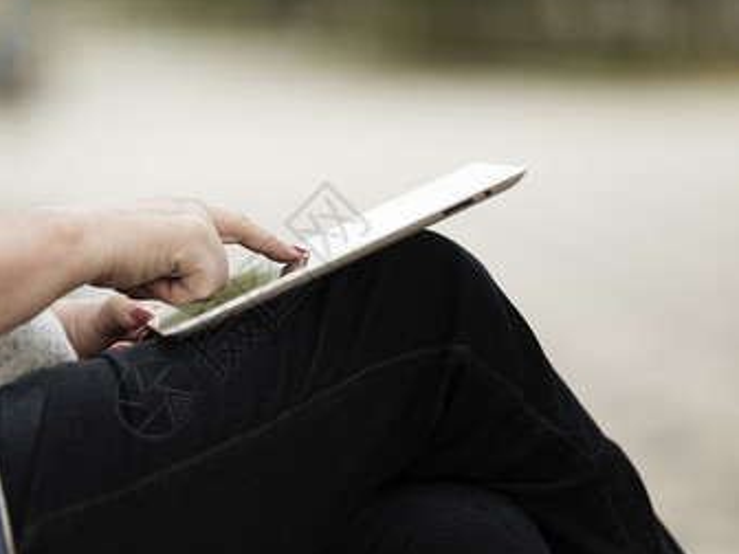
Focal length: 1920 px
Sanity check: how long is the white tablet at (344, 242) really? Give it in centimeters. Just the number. 23.5
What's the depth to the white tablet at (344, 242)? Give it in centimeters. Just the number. 114.5
